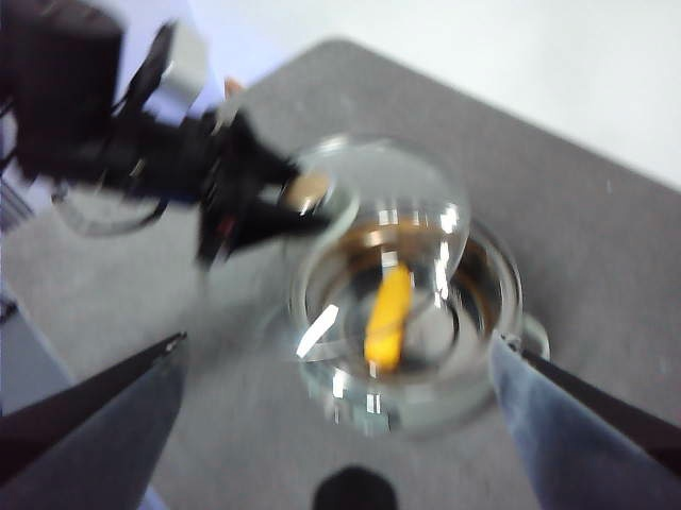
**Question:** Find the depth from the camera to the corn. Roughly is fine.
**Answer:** approximately 0.53 m

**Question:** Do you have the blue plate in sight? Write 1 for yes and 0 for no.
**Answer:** 0

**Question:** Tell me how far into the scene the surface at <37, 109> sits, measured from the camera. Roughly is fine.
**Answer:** approximately 0.31 m

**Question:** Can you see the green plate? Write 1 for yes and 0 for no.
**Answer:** 0

